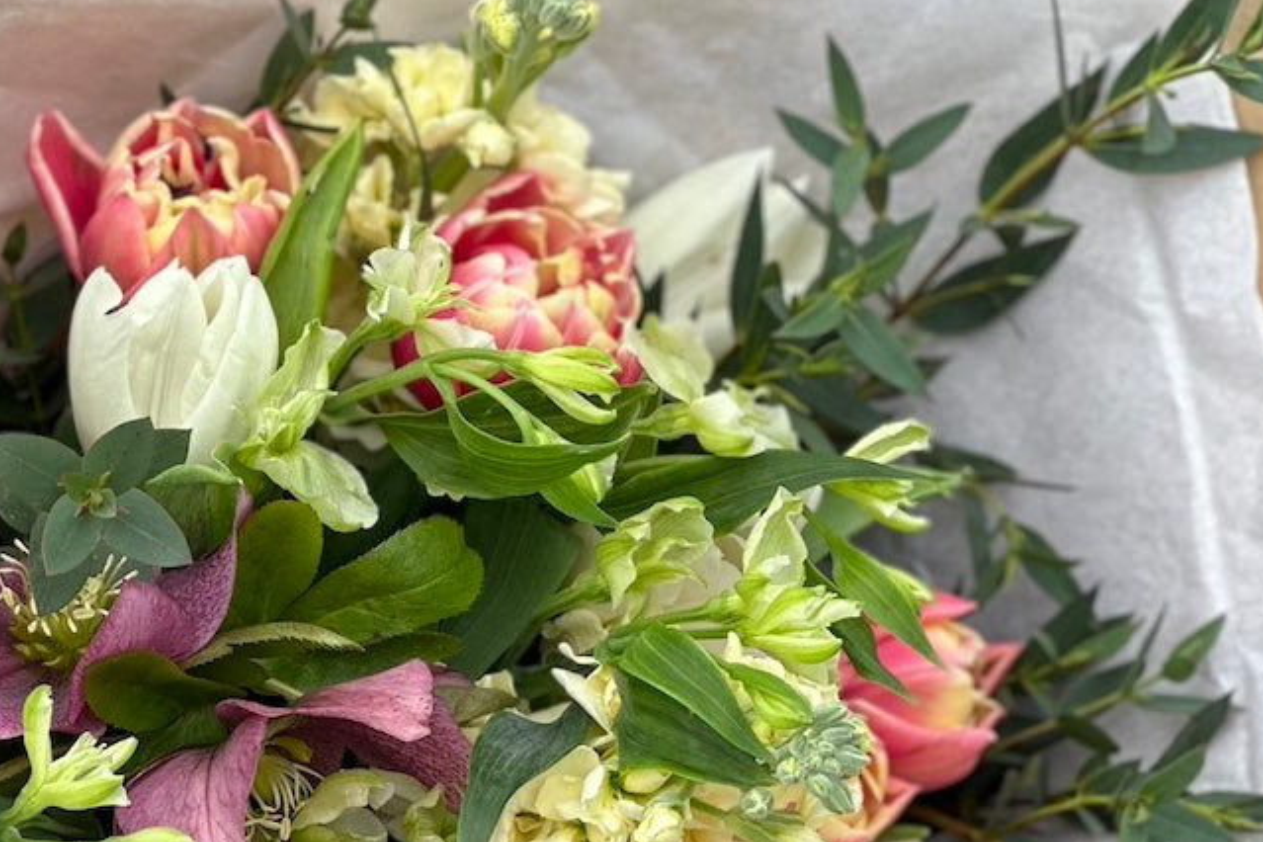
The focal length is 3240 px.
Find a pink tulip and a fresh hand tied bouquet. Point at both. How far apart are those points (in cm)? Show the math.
Pink tulip: at (165, 190), depth ≈ 69.1 cm
Fresh hand tied bouquet: at (449, 714), depth ≈ 64.5 cm
Difference in the image plane ≈ 12.5 cm
Depth difference = 69.1 − 64.5 = 4.6 cm
Total distance = √(difference in the image plane² + depth difference²) = √(12.5² + 4.6²) = 13.3 cm
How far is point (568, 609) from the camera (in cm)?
66.4
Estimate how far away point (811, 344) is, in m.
0.76
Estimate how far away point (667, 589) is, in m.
0.66
